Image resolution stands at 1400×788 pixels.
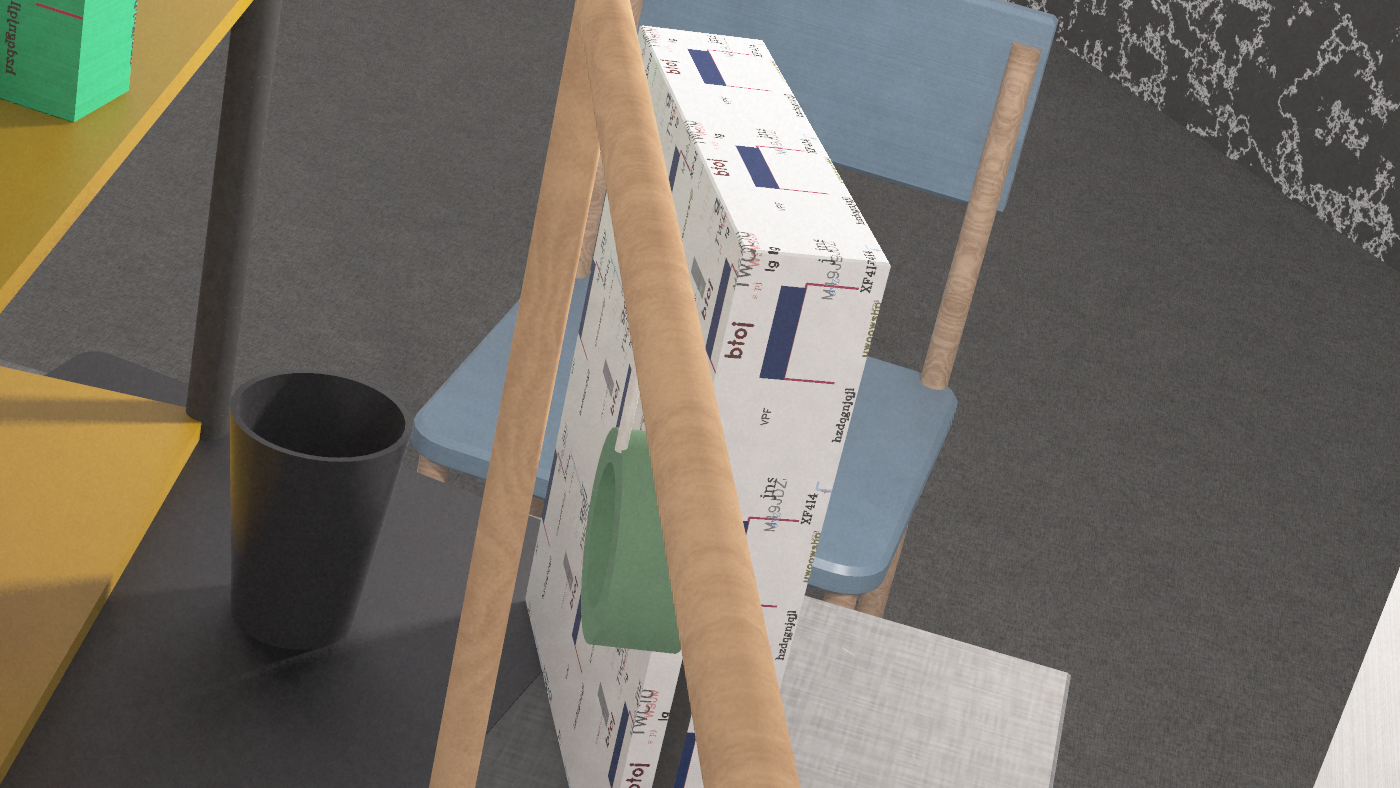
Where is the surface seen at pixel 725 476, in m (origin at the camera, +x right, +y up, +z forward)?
(0.004, -0.014, 0.430)

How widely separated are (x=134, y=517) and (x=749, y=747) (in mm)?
746

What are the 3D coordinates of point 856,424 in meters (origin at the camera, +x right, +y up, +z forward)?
(0.148, -0.029, 2.350)

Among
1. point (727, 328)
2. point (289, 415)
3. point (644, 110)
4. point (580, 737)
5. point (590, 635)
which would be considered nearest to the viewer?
point (590, 635)

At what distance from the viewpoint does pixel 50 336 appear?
312.5 centimetres

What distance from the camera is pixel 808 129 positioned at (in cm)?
89.8

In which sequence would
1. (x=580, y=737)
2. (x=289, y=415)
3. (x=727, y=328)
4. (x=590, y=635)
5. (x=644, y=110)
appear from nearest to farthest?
(x=590, y=635), (x=644, y=110), (x=727, y=328), (x=580, y=737), (x=289, y=415)

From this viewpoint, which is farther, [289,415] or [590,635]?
[289,415]

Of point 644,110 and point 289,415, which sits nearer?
point 644,110

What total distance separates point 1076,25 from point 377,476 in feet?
13.49

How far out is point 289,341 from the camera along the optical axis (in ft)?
10.63

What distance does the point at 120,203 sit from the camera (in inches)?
137.57

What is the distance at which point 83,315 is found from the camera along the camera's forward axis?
319.0 cm

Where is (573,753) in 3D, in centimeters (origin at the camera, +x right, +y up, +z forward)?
(-4.9, -14.1, 97.0)

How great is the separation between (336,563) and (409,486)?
0.15m

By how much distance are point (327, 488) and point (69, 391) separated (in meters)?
0.23

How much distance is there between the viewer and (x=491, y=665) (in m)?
0.74

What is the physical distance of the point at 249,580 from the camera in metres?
1.00

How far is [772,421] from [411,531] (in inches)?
12.94

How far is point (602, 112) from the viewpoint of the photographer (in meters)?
0.57

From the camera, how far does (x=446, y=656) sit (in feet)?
3.40

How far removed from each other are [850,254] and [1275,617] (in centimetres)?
243.4

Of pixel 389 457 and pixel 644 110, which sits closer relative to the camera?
pixel 644 110
